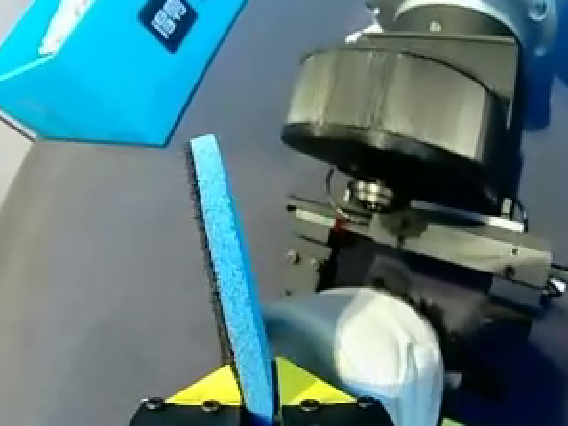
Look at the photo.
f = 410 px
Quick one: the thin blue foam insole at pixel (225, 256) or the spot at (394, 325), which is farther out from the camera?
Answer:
The spot at (394, 325).
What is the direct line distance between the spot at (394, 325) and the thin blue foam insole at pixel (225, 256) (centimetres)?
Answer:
6.2 centimetres.
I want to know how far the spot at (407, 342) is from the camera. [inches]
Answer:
4.7 inches.
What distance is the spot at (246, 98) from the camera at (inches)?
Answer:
13.6 inches.
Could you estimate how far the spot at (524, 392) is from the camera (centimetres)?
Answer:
16.7 centimetres.
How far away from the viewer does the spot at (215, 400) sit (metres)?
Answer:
0.094 metres.
